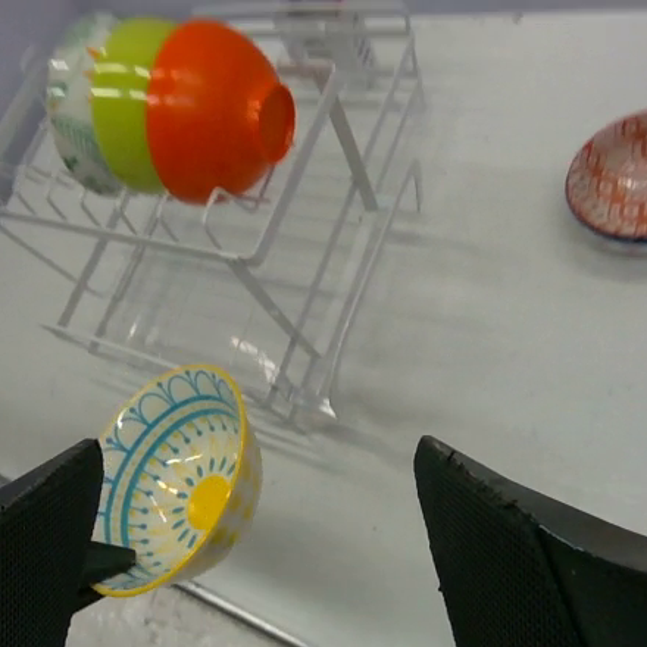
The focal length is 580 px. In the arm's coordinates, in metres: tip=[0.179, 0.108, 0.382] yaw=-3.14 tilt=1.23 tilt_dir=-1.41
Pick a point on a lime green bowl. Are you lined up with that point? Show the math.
Lime green bowl: at (133, 44)
Spot straight below the gripper: (449, 518)
Offset right in the image: about -0.116 m
Offset up in the image: about 0.253 m
Image right, in the arm's axes = (cos(yaw), sin(yaw)) = (cos(-3.14), sin(-3.14)) = (-1.000, -0.002)
Image up, in the arm's axes = (-sin(yaw), cos(yaw)) = (0.002, -1.000)
Move = offset right * image right + offset up * image up = -0.116 * (-1.000, -0.002) + 0.253 * (0.002, -1.000) = (0.117, -0.253) m
Target = tip + move = (0.179, 0.108) + (0.117, -0.253) = (0.296, -0.145) m
Length of the move = sqrt(0.117^2 + (-0.253)^2) = 0.279 m
Lined up (within 0.02 m)? 0.279 >= 0.02, so no
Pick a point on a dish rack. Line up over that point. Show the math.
Dish rack: at (247, 283)
Spot straight below the gripper: (449, 518)
Offset right in the image: about -0.094 m
Offset up in the image: about 0.147 m
Image right, in the arm's axes = (cos(yaw), sin(yaw)) = (cos(-3.14), sin(-3.14)) = (-1.000, -0.002)
Image up, in the arm's axes = (-sin(yaw), cos(yaw)) = (0.002, -1.000)
Move = offset right * image right + offset up * image up = -0.094 * (-1.000, -0.002) + 0.147 * (0.002, -1.000) = (0.094, -0.147) m
Target = tip + move = (0.179, 0.108) + (0.094, -0.147) = (0.273, -0.039) m
Length of the move = sqrt(0.094^2 + (-0.147)^2) = 0.174 m
Lined up before the move (within 0.02 m)? 0.174 >= 0.02, so no
